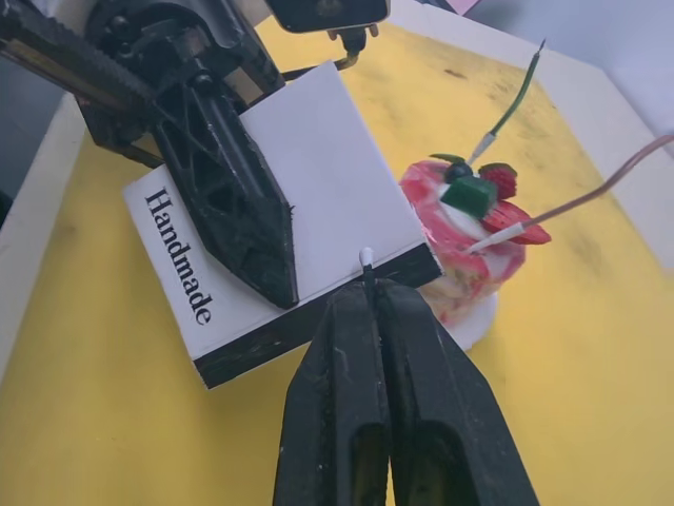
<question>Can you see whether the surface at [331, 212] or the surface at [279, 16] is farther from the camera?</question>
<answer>surface at [279, 16]</answer>
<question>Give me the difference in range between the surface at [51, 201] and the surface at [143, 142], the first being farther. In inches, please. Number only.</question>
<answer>3.3</answer>
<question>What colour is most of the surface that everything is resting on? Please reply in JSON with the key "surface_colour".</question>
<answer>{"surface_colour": "yellow"}</answer>
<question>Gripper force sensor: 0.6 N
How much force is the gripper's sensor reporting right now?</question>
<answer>0.6 N</answer>
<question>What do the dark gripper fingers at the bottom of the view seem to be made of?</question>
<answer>They seem to be made of hard black plastic.</answer>
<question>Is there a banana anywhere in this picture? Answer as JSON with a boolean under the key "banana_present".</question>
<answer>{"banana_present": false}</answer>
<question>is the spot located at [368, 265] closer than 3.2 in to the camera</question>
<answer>no</answer>
